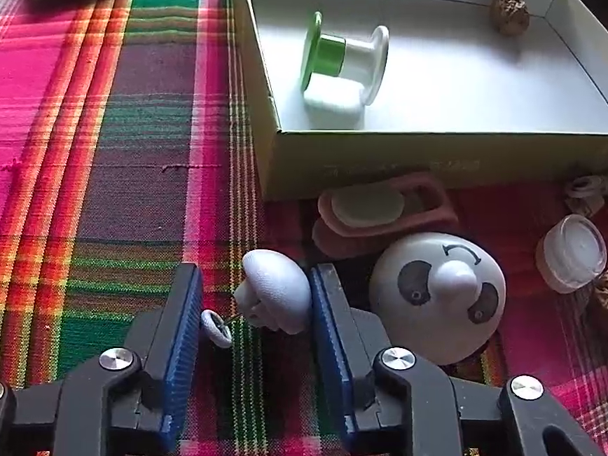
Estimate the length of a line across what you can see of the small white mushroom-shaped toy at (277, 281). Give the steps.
Real span ≈ 2.0 cm
Opposite edges: (267, 329), (283, 254)
Apparent span = √((283 - 267)² + (329 - 254)²) = 77 px
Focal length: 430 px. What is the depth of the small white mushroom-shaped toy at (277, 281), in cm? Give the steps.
Depth = focal length · real span / apparent span = 430 · 2.0 / 77 = 11.2 cm
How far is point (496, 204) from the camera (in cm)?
15.4
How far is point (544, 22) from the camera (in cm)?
25.3
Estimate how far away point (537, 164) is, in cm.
14.9
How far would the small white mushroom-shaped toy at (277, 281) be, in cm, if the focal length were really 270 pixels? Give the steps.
Depth = focal length · real span / apparent span = 270 · 2.0 / 77 = 7.0 cm
